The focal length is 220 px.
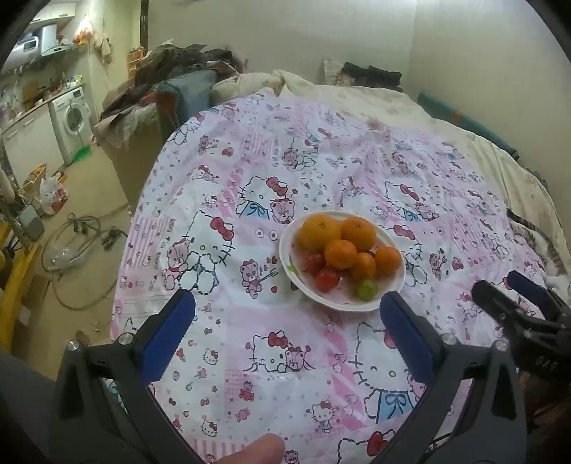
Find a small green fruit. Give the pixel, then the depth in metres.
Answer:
(366,290), 0.274 metres

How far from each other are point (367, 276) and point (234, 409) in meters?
0.240

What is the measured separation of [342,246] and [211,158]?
1.131ft

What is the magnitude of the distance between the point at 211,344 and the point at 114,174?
1735 millimetres

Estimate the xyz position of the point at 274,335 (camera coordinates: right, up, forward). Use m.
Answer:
(-0.014, -0.126, 0.240)

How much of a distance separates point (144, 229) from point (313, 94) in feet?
2.790

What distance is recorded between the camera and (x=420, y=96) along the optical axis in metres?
1.183

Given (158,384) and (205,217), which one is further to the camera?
(205,217)

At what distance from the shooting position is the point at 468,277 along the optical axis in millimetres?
311

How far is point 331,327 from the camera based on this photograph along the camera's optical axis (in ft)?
0.835

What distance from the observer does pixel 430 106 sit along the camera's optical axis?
1.098 m

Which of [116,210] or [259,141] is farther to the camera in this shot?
[116,210]

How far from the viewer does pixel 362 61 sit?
127.1 cm

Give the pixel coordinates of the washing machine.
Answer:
(72,118)

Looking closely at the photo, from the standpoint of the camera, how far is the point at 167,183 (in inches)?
15.41

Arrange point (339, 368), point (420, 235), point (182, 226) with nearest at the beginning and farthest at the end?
1. point (339, 368)
2. point (182, 226)
3. point (420, 235)

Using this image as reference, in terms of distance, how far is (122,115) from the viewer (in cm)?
52.4

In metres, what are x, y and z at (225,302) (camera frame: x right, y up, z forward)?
(-0.075, -0.090, 0.252)

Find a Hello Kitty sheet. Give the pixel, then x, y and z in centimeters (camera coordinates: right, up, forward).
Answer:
[221,199], at (-11.4, 5.2, 37.4)

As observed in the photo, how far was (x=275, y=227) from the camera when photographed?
0.357 metres
